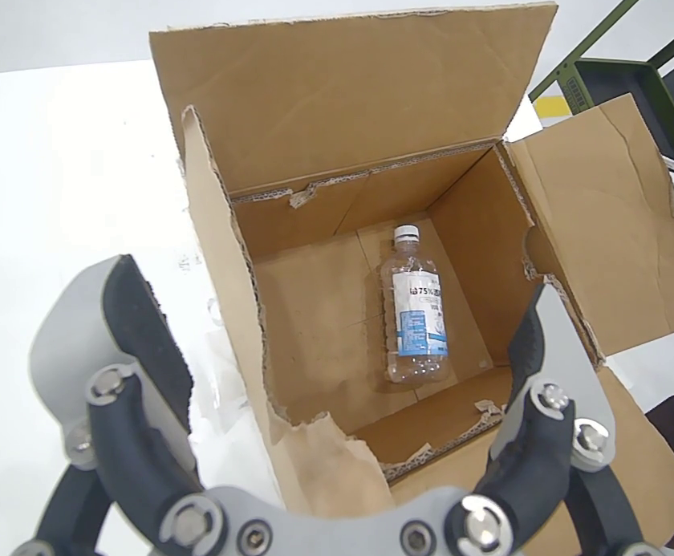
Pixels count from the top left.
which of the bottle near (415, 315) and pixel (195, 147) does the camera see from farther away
the bottle near (415, 315)
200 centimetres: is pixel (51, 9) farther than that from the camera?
nope
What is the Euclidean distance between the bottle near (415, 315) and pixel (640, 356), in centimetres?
142.9 centimetres
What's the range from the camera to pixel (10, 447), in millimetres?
344 millimetres
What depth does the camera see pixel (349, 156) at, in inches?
12.3 inches
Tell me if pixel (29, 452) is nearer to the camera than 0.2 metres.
nope
